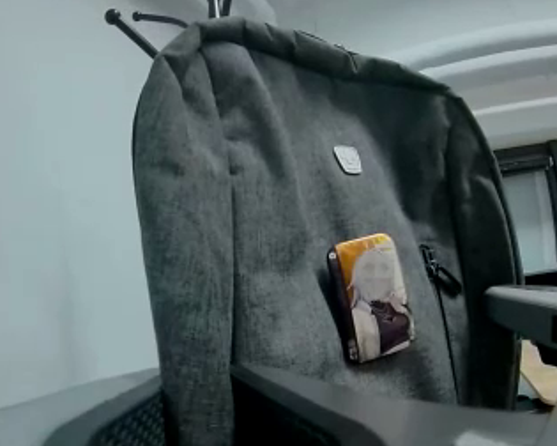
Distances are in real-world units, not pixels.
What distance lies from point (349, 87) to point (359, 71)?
0.049 ft

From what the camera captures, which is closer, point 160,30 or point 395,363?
point 395,363

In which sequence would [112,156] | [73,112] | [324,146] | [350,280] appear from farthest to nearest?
[112,156] > [73,112] > [324,146] > [350,280]

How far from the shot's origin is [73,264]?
0.701 metres

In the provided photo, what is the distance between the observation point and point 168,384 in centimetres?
7.4

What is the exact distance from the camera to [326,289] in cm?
14.1

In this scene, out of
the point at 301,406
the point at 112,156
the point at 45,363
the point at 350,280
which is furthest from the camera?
the point at 112,156

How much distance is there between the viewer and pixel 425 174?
20.3cm

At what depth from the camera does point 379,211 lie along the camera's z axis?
0.576ft

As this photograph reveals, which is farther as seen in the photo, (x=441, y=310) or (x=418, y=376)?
(x=441, y=310)

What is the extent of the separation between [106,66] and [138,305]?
104.8 centimetres

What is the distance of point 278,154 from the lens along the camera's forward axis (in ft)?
0.468

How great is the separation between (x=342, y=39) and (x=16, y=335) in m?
2.227

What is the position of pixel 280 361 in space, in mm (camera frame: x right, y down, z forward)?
(3, 60, 109)

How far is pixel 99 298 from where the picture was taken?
76.9 cm

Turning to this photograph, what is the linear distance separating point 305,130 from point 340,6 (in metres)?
2.114

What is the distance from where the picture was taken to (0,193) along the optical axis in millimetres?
513

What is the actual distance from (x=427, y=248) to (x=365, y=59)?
144mm

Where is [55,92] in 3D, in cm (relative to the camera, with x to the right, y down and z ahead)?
(-77.3, -50.0, 70.0)

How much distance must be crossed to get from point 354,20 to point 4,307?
7.640 feet

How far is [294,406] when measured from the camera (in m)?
0.066

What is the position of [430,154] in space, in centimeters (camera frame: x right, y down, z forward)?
(12.0, -5.3, 20.4)

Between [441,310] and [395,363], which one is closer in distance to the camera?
[395,363]
